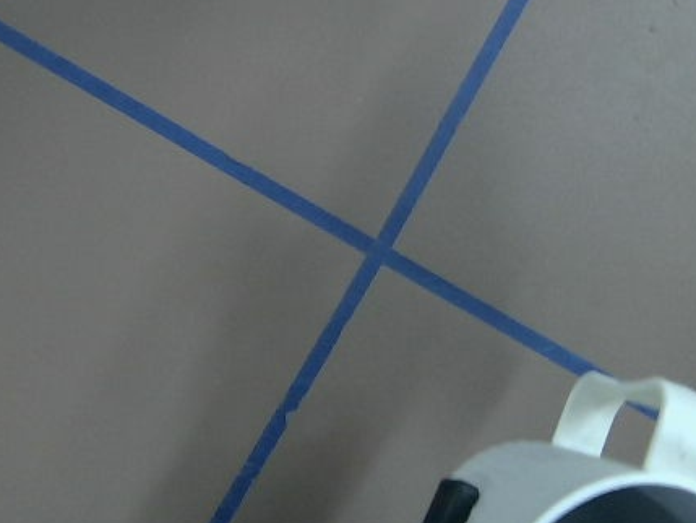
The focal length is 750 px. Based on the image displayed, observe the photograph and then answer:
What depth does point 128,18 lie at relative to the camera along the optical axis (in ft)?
1.336

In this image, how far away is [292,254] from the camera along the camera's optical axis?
414 mm

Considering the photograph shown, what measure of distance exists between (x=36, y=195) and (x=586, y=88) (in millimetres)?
309

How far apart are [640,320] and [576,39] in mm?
161

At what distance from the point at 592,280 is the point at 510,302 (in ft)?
0.158

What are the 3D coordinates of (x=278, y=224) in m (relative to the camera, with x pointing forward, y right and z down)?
(0.413, -0.038, -0.020)

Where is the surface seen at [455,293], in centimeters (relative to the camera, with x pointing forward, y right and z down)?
(42.0, 5.9, 1.7)

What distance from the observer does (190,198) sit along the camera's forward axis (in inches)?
16.16

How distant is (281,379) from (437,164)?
0.146 metres

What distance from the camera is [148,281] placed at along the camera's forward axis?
41.0 centimetres

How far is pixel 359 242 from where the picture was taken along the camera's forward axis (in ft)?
1.366

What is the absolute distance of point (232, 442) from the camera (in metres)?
0.413

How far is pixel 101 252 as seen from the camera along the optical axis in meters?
0.408

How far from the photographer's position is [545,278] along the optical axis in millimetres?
423

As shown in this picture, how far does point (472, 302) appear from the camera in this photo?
42.0 cm

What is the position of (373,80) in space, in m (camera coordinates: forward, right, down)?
(0.416, 0.014, -0.100)

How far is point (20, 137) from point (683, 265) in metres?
0.373

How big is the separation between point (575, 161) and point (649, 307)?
9.1 cm
